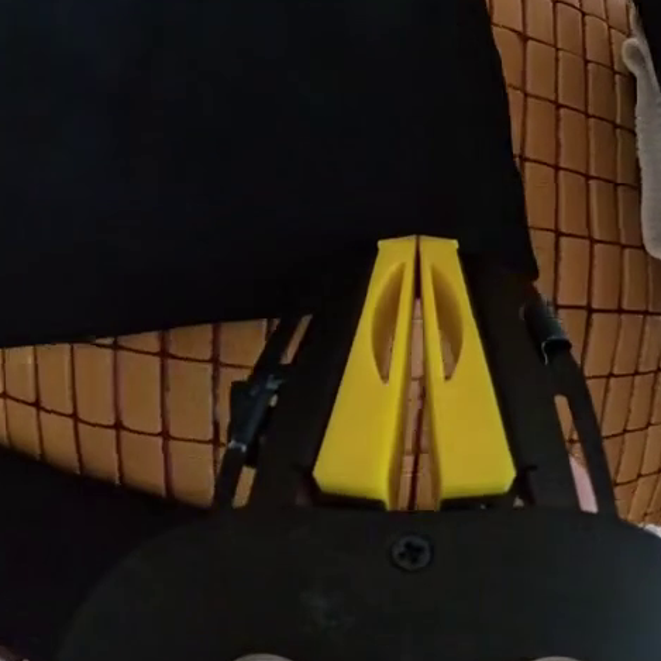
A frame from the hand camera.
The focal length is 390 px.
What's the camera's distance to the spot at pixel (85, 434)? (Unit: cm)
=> Looks like 19.6cm.
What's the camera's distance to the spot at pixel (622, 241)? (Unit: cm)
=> Looks like 20.6cm.
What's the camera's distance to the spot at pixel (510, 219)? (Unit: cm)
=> Looks like 19.1cm.
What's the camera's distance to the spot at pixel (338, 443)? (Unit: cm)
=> Looks like 7.2cm.
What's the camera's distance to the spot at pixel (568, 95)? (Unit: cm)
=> Looks like 18.6cm.
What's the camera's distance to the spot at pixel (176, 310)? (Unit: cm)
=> Looks like 18.6cm.
